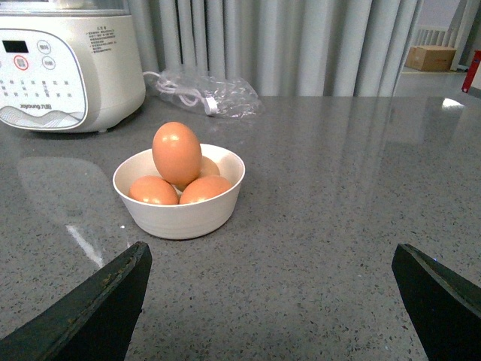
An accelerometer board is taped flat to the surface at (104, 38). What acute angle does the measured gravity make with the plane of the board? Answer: About 4 deg
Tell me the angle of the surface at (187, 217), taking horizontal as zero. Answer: About 74 deg
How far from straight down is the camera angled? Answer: About 60 deg
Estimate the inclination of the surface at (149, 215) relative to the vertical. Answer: About 16 deg
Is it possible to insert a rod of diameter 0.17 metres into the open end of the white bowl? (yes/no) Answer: No
